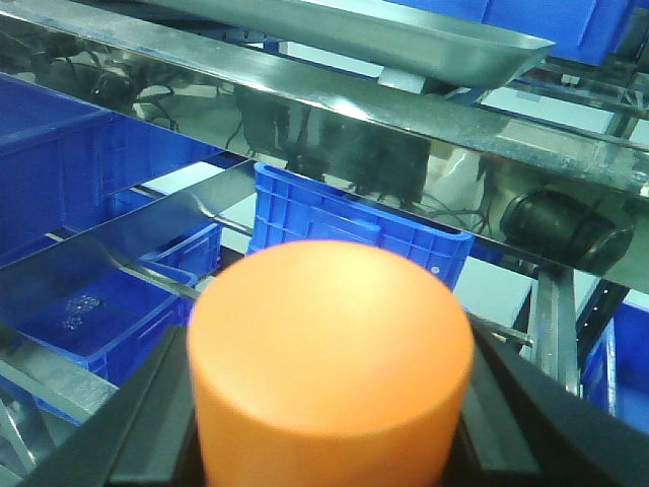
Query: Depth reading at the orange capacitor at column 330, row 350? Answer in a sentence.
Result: The camera is separated from the orange capacitor at column 330, row 350 by 7.8 cm.
